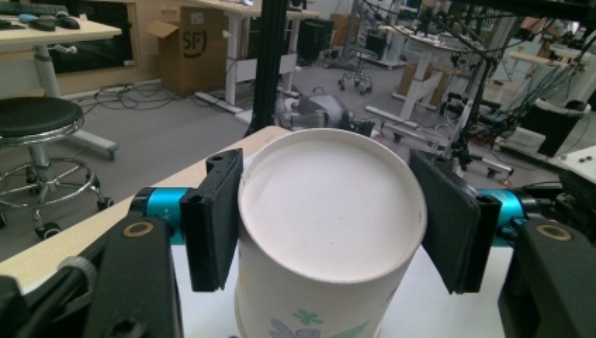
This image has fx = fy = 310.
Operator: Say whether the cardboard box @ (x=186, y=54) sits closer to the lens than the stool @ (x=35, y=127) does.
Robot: no
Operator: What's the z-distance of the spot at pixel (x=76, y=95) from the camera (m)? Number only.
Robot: 2.14
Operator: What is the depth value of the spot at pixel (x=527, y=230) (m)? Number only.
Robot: 0.07
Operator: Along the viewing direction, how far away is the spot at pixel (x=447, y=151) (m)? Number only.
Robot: 1.74
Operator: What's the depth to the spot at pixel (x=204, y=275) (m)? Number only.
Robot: 0.08
